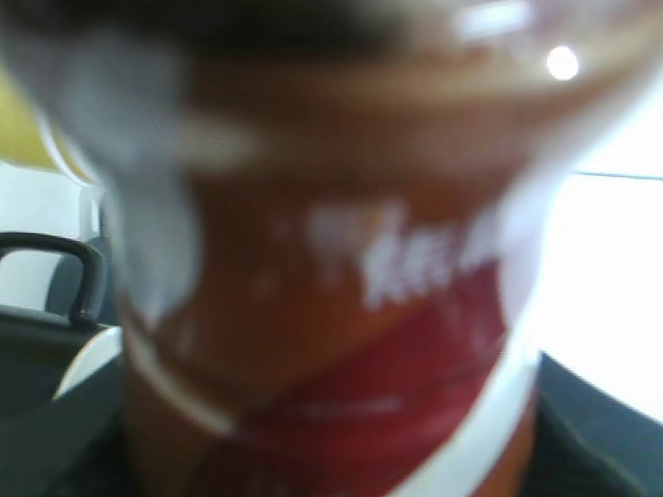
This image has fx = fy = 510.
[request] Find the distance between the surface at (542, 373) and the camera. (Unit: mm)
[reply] Approximately 85 millimetres.
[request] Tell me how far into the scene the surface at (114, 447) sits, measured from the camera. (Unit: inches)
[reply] 2.6 inches, roughly.
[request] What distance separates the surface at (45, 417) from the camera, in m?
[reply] 0.073 metres, roughly.
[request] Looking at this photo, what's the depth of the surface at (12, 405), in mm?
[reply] The camera is 152 millimetres from the surface at (12, 405).
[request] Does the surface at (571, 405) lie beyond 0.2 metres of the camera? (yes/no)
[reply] No
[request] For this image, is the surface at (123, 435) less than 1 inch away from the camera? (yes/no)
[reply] No
